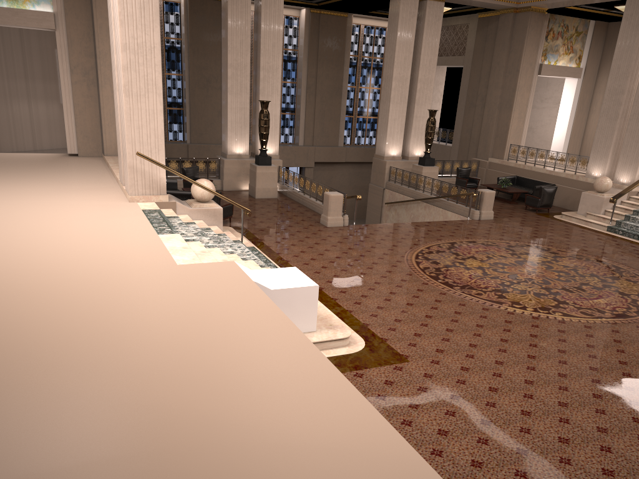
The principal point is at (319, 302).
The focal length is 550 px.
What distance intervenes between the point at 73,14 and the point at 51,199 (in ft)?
23.5

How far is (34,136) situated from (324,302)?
59.1 ft

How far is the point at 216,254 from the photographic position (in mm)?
8629

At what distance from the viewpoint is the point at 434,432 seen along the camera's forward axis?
5688 mm

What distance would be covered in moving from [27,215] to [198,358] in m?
6.05

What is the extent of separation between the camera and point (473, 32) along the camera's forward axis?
72.2ft

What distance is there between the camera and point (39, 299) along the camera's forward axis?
5845 millimetres

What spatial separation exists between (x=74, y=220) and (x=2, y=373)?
5.23 m

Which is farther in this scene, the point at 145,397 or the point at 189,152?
the point at 189,152

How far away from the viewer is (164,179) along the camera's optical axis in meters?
10.7

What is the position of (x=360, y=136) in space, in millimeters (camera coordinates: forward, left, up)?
(27133, -2048, 8212)

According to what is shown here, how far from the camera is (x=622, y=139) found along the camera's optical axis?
663 inches

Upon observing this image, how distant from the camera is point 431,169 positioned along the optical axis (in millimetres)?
18892

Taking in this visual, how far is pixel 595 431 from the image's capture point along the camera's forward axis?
5900 mm

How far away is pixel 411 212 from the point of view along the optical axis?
1848 centimetres

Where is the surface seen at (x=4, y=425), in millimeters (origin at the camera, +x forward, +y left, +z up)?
(3746, 2145, -839)

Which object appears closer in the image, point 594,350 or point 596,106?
point 594,350

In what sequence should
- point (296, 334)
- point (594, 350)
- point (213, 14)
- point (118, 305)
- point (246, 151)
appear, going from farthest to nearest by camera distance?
point (213, 14) → point (246, 151) → point (594, 350) → point (118, 305) → point (296, 334)

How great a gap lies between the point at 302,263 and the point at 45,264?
5026 mm

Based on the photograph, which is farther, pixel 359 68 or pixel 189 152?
pixel 359 68

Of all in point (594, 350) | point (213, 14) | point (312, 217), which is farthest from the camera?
point (213, 14)

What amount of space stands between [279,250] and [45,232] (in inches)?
184

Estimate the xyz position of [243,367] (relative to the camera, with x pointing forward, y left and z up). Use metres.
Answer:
(4.73, 0.65, -0.56)
